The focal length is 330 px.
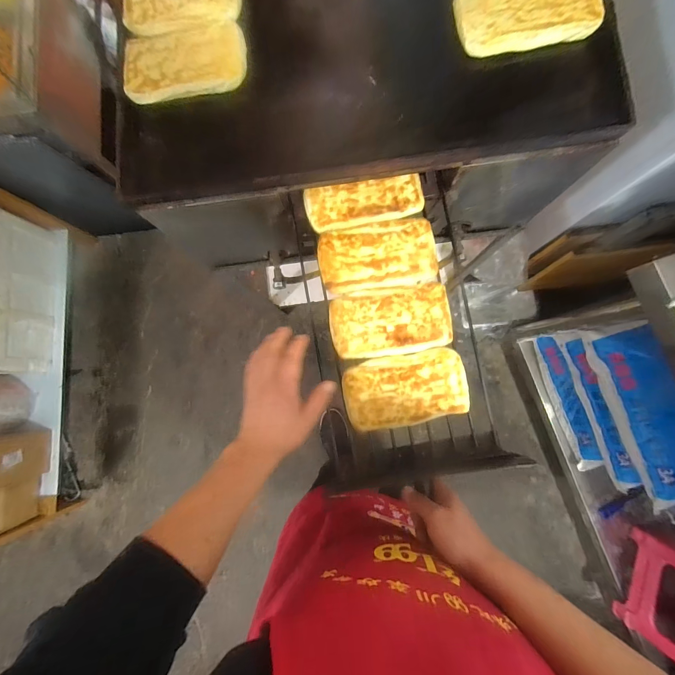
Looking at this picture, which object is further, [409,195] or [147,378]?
[147,378]

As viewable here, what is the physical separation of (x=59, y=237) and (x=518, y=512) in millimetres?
2100

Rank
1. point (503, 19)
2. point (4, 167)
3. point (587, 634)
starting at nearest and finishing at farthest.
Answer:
point (587, 634), point (503, 19), point (4, 167)

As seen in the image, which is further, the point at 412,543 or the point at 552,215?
the point at 552,215

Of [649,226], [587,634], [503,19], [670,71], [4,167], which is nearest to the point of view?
[587,634]

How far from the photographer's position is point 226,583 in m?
1.24

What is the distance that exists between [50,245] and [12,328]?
0.37m

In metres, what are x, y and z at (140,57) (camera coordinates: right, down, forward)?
(-0.281, -0.400, 0.473)

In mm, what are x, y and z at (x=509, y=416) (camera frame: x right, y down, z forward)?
(673, 311, 1305)

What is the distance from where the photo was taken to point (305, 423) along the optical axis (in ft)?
1.34

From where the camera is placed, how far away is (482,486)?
129.0 cm

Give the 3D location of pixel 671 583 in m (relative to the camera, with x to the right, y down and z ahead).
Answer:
(1.124, 0.826, 1.116)

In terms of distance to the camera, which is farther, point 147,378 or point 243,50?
point 147,378

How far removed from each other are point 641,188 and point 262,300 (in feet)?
3.77

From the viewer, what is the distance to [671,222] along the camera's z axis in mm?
705

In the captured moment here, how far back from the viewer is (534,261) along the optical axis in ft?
3.20

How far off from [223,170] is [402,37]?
0.997 ft

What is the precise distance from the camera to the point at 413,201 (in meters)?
0.48

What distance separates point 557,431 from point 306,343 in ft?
3.54

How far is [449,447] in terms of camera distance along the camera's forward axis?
18.86 inches

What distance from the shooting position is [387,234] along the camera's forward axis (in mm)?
476

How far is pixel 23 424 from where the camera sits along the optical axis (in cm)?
122.8

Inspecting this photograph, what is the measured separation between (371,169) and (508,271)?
661 mm
